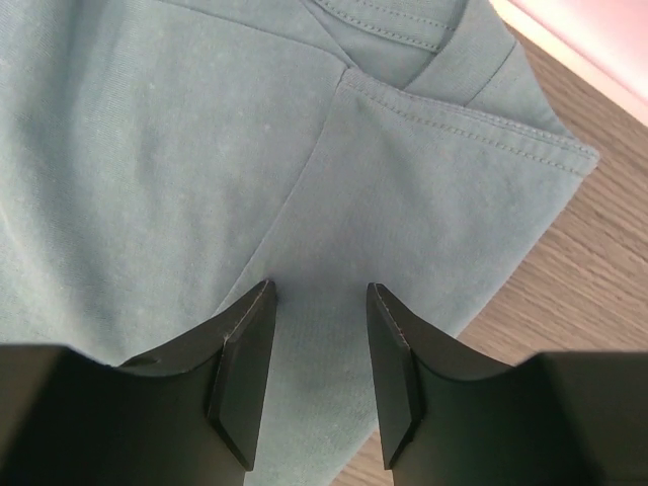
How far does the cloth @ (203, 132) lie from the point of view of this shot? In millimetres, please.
141
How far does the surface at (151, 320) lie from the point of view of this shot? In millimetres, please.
150
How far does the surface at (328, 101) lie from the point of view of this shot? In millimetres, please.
141
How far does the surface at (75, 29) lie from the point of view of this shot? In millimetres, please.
131
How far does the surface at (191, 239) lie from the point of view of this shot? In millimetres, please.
146
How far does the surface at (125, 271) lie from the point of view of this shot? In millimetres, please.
147
